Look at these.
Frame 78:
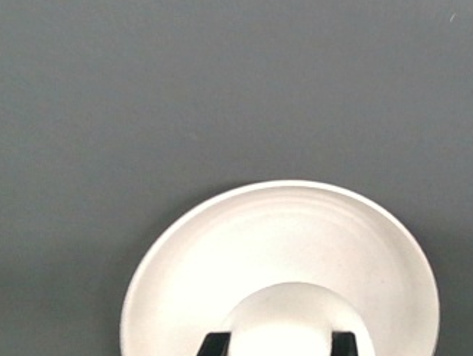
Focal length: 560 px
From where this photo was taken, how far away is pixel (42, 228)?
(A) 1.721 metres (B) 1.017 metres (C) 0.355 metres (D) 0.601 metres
C
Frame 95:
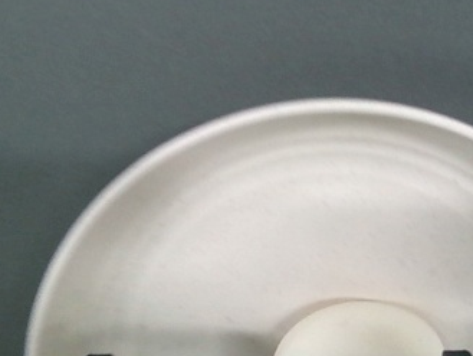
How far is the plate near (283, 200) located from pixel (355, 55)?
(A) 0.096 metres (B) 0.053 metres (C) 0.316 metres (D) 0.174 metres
B
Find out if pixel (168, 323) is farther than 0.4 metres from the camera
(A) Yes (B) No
B
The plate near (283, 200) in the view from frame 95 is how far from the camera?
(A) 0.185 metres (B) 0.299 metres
A
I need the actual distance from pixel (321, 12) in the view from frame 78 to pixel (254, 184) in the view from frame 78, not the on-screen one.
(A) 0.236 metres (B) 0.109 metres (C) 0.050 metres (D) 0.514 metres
B
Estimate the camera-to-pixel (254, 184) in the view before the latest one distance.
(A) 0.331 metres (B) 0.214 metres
A
